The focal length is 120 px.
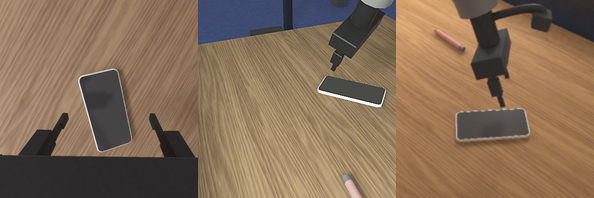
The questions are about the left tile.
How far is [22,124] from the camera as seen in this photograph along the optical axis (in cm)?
23.5

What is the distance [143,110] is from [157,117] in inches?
1.57

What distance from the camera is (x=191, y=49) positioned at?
24.8 cm

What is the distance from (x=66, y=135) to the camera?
24.8 centimetres

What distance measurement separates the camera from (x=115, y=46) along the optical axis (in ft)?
0.755

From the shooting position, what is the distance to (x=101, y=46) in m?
0.227

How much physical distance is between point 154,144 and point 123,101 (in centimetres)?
13.3

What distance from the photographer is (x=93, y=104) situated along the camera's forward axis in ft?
0.772

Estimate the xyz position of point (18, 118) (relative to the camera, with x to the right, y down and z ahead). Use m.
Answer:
(-0.140, 0.034, 0.233)

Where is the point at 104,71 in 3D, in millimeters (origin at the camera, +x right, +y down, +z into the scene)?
(10, -51, 228)

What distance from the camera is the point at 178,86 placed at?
0.259m

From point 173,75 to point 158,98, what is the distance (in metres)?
0.061

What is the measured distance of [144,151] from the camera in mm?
276

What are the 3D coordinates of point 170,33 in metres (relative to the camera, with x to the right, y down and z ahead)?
(0.144, -0.133, 0.237)

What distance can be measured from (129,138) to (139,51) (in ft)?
0.588

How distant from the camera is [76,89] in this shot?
0.235 m
